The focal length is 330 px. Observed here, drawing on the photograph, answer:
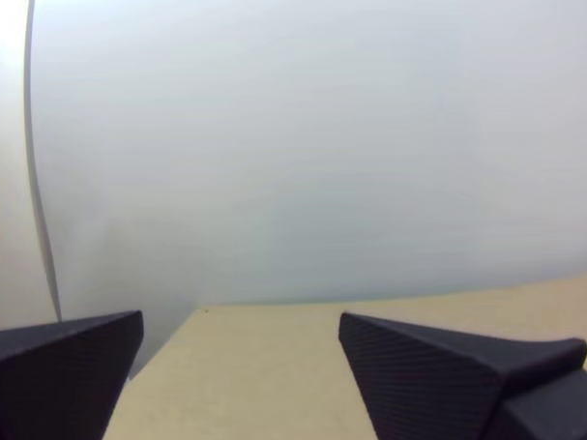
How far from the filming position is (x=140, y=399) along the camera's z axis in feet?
0.969

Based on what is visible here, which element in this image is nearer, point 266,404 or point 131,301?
point 266,404

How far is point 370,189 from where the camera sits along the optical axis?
56.1 cm

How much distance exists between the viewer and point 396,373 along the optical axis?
0.248ft

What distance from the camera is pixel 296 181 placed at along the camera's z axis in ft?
1.843

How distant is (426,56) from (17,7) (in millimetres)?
990

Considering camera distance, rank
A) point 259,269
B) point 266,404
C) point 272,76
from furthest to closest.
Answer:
point 259,269
point 272,76
point 266,404

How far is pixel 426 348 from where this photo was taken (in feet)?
0.217

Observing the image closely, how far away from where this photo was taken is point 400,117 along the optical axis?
53.8cm

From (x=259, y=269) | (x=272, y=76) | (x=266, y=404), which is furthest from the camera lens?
(x=259, y=269)

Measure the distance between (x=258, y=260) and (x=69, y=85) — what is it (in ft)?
1.779

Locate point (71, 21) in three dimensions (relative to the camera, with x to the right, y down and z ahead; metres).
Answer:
(-0.466, -0.456, 0.520)

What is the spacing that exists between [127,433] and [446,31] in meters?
0.758

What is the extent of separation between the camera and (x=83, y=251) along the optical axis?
0.604 metres

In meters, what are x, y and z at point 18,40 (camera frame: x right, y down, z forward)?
(-0.665, -0.481, 0.536)

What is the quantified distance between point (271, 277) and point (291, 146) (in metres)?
0.230

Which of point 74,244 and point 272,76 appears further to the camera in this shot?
point 74,244

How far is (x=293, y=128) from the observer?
0.547m

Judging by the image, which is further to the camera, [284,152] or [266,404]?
[284,152]

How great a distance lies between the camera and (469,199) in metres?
0.556

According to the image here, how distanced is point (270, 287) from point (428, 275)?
29.5 cm

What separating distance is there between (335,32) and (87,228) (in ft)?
2.013

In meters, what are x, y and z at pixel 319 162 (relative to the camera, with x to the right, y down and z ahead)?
(0.045, -0.095, 0.555)
